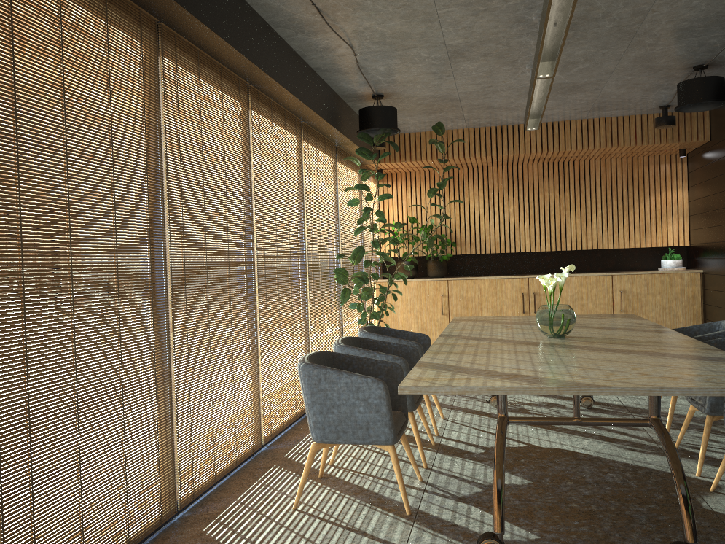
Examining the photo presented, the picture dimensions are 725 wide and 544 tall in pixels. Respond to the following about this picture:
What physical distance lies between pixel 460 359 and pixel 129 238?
2.05 m

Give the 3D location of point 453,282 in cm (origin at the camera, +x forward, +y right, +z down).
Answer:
(1020, 144, 17)

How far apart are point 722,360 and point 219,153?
11.7 feet

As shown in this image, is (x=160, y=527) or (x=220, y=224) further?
(x=220, y=224)

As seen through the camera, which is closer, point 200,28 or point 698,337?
point 200,28

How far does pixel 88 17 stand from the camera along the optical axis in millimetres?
3291

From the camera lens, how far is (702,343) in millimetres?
4280

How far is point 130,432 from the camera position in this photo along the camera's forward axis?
3535mm

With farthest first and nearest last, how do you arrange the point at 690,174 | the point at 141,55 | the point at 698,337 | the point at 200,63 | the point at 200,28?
the point at 690,174 > the point at 698,337 > the point at 200,63 > the point at 200,28 > the point at 141,55

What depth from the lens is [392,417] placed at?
12.9 feet

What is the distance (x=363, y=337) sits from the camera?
546 centimetres

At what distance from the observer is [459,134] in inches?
379

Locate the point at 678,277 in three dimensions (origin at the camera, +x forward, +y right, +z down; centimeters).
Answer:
(951, 465, 8)

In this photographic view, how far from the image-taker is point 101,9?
11.2ft

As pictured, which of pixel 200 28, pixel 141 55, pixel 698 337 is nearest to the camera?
pixel 141 55

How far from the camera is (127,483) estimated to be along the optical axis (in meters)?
3.48

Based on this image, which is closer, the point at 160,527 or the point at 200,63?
the point at 160,527

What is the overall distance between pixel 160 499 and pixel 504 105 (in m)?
6.38

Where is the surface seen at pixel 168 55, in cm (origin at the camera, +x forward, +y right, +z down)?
(409, -123, -137)

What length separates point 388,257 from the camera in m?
8.94

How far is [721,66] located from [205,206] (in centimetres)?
572

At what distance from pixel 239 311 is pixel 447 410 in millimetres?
2683

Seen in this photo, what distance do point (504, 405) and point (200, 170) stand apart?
2.55 meters
